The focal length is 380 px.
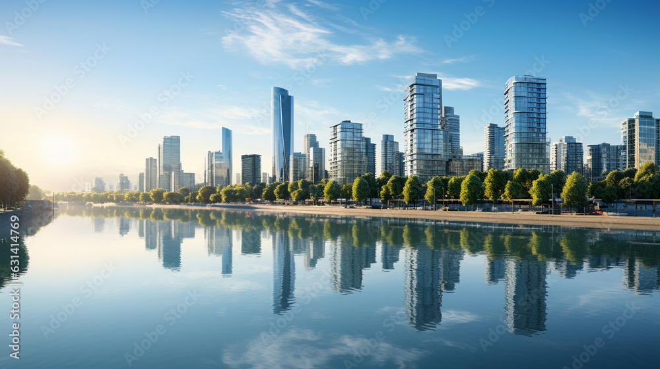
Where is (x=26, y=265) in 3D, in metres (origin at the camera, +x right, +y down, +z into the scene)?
(-32.72, 8.72, 41.38)

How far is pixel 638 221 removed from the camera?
73.2 m

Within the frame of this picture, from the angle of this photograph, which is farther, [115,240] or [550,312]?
[115,240]

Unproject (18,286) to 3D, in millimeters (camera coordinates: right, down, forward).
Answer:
(-25764, 8442, 31750)

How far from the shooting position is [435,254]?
153 feet

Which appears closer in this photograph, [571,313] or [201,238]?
[571,313]

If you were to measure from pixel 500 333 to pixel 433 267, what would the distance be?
18341 mm

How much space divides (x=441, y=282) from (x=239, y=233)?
2058 inches

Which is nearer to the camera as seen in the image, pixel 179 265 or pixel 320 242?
pixel 179 265

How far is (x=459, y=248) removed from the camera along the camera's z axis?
5216 centimetres

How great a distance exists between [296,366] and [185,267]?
27995mm

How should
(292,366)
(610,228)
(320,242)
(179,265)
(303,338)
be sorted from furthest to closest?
(610,228) > (320,242) > (179,265) > (303,338) > (292,366)

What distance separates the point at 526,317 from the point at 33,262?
4936 cm

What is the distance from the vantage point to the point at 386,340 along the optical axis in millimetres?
20281

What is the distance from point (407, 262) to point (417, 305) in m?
16.1

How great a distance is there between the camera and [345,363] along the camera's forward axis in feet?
58.3

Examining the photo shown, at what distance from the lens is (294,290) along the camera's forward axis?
3111cm

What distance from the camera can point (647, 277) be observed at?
3425cm

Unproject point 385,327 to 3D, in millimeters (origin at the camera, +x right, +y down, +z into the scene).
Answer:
(3227, 8267, 22188)

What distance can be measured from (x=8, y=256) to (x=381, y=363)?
4999 cm

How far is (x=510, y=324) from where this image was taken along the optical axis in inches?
885

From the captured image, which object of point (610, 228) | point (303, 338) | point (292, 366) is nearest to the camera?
point (292, 366)

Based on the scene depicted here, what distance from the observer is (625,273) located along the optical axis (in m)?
35.9
